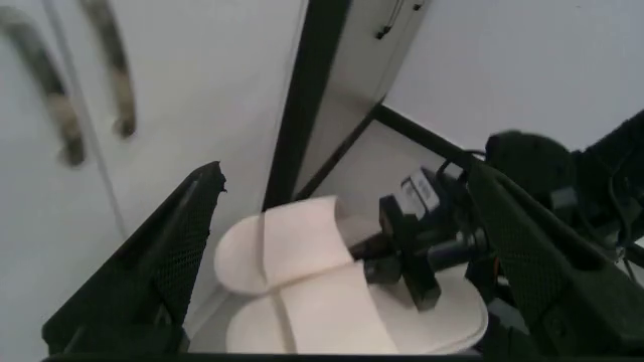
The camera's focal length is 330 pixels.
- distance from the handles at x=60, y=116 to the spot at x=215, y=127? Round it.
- 0.15 meters
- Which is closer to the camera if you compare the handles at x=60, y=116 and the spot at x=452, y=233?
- The handles at x=60, y=116
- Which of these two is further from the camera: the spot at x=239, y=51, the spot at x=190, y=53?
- The spot at x=239, y=51
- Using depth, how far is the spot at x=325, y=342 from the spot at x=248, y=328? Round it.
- 0.07 meters
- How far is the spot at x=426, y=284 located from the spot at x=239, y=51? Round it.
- 0.28 meters
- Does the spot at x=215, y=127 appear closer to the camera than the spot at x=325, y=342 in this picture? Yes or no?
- No
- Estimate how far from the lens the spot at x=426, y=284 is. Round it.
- 0.29 meters
